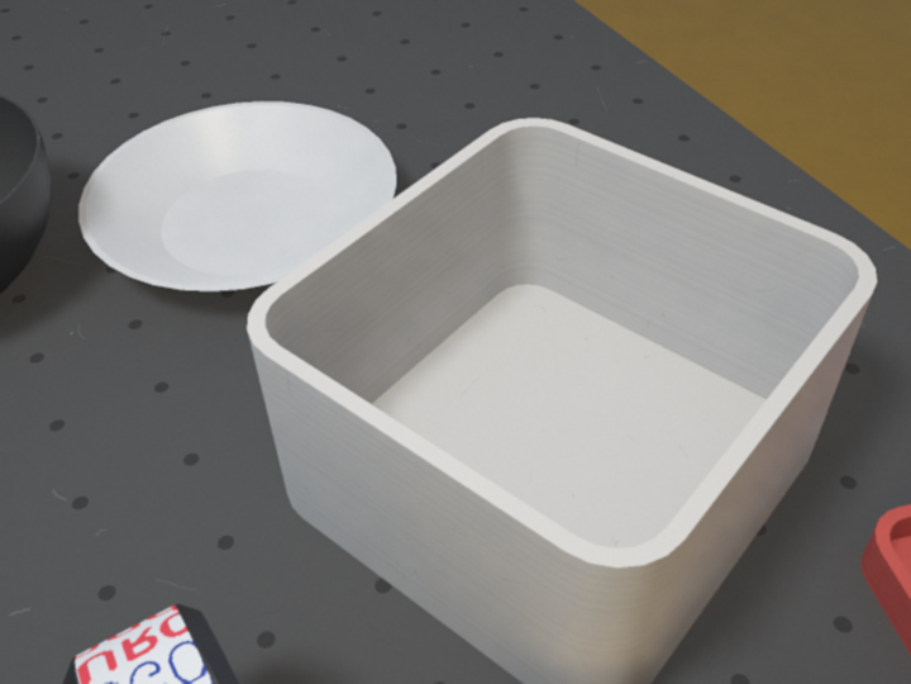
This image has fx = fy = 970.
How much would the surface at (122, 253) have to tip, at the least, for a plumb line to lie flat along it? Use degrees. 53 deg
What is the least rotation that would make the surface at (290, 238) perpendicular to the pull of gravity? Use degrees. 0 deg
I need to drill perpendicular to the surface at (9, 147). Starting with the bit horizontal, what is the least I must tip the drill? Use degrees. 19 deg
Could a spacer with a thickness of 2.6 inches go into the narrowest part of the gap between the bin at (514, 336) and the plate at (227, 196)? No
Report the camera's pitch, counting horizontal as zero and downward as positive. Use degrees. 45 deg
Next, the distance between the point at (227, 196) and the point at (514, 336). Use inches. 6.6 inches
